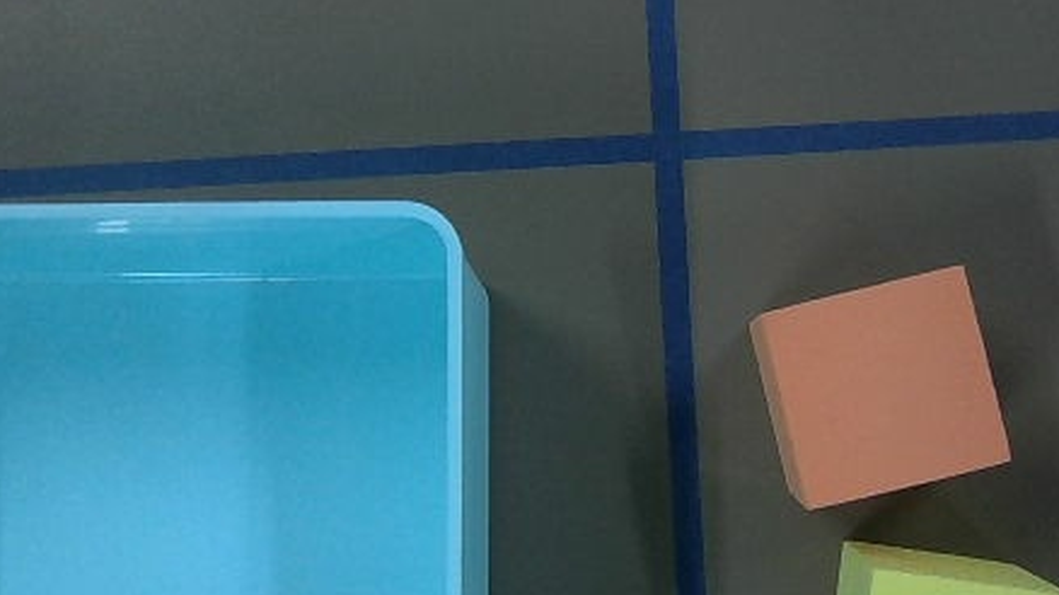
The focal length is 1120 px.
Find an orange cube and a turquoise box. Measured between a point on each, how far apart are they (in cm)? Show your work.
Orange cube: at (883, 385), depth ≈ 33.5 cm
Turquoise box: at (463, 518), depth ≈ 30.8 cm
Offset in the image plane ≈ 12.6 cm
Depth offset = 33.5 - 30.8 = 2.7 cm
Distance = sqrt(offset in the image plane^2 + depth offset^2) = sqrt(12.6^2 + 2.7^2) = 12.9 cm
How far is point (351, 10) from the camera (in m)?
0.403
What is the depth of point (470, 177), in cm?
40.0
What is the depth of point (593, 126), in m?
0.399
